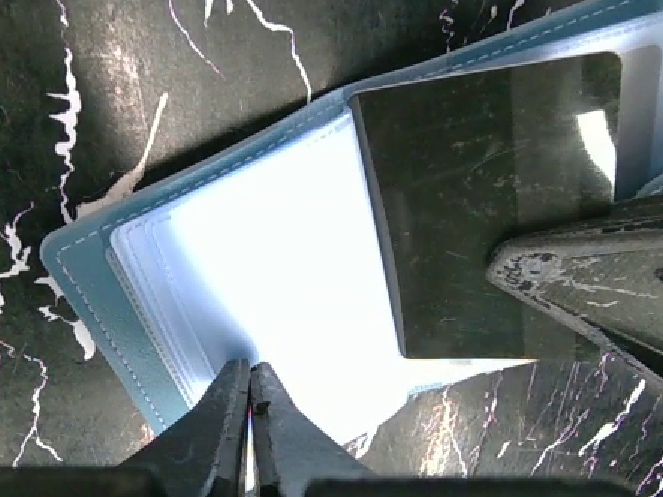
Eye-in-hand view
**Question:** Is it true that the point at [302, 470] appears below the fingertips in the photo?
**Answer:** Yes.

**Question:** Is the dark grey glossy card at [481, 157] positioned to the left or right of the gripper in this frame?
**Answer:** Right, judging by the image.

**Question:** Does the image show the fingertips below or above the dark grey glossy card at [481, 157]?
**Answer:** The fingertips appear below the dark grey glossy card at [481, 157] in the image.

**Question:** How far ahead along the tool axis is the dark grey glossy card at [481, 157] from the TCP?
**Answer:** 2.8 centimeters ahead.

